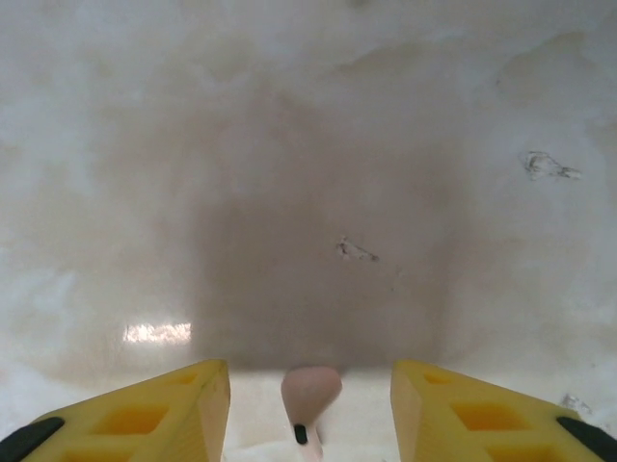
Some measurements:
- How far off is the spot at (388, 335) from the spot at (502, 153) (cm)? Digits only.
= 5.5
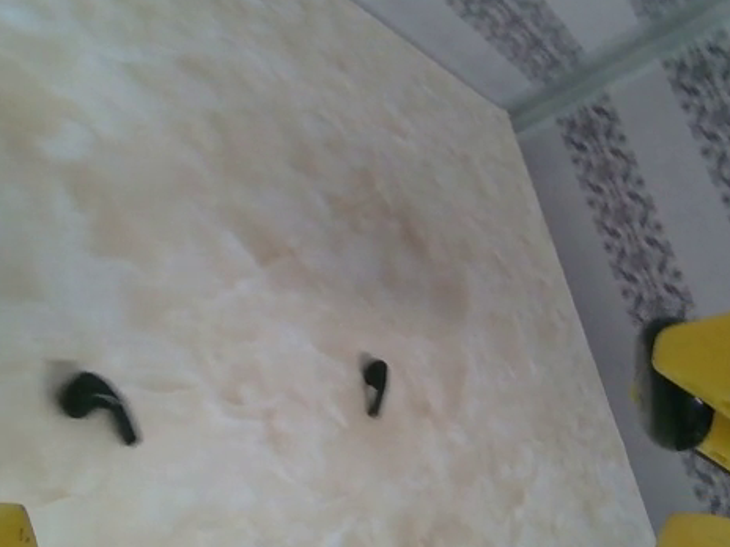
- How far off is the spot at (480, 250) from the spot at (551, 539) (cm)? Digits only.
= 24.0
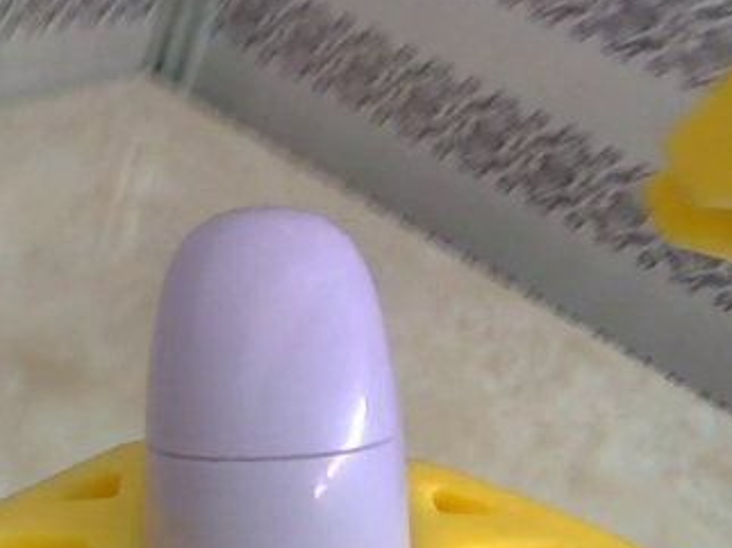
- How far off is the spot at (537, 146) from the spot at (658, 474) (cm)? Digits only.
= 26.8
